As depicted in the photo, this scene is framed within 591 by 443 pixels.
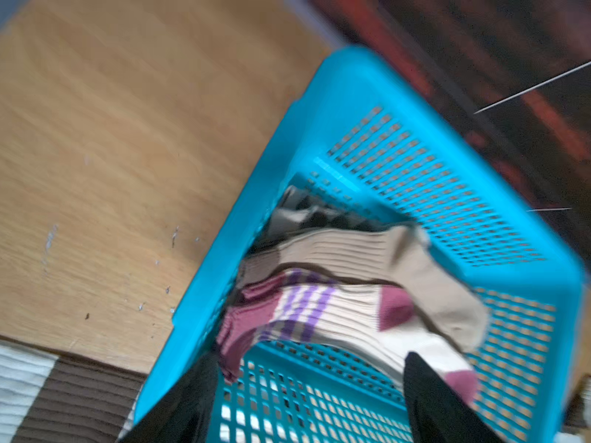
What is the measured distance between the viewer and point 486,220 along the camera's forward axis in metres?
0.252

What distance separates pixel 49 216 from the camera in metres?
0.195

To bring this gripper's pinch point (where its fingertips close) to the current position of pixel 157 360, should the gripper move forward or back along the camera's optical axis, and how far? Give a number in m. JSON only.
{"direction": "forward", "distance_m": 0.034}

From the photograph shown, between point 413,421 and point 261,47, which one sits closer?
point 413,421

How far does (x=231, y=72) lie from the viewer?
0.249 metres

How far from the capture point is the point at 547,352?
10.02 inches

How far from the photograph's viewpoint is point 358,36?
293 mm

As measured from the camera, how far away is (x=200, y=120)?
0.236 meters

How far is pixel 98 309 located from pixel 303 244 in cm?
17.4

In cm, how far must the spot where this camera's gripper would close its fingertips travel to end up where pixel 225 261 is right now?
6.9

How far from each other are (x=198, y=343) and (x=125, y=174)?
0.153 m

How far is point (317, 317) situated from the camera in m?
0.240

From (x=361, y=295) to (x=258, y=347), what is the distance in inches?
4.39

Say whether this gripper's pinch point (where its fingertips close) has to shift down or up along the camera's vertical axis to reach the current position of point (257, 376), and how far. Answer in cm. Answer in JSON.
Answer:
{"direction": "down", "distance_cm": 7.5}

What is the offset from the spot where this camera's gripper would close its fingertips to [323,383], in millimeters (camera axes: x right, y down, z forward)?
(27, 107, 162)

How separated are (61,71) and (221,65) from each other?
126mm

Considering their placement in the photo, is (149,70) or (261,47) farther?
(261,47)

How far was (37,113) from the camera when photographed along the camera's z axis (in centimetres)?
19.5

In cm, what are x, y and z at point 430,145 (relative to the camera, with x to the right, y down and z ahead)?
(11.3, -6.0, 20.7)

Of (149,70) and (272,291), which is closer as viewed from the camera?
(272,291)

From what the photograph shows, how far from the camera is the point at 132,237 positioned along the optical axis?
21.3cm

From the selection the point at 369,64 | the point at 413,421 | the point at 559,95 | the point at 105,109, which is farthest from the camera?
the point at 559,95

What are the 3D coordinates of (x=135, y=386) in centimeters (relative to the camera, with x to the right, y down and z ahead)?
(-13.3, 12.9, 20.8)

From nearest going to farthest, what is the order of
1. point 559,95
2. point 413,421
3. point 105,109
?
point 413,421 < point 105,109 < point 559,95

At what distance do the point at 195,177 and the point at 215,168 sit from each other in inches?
0.76

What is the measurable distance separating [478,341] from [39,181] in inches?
17.65

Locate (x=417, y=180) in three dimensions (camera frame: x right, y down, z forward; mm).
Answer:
(122, -38, 245)
